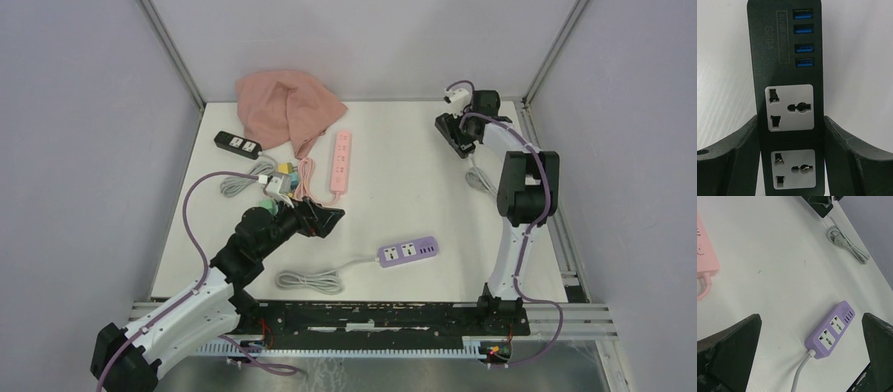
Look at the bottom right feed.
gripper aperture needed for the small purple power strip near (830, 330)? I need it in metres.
0.055
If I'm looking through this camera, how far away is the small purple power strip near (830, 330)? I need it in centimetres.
37.4
